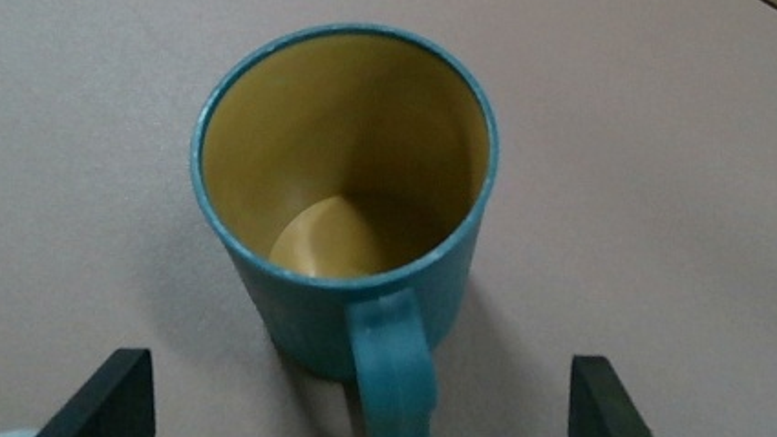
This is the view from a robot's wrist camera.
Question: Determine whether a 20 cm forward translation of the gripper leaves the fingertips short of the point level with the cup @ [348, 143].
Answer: nope

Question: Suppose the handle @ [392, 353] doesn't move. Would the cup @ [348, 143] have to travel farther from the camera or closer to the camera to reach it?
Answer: closer

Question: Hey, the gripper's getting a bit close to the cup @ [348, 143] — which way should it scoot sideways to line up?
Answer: left

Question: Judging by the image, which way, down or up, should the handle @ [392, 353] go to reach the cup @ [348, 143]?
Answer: up

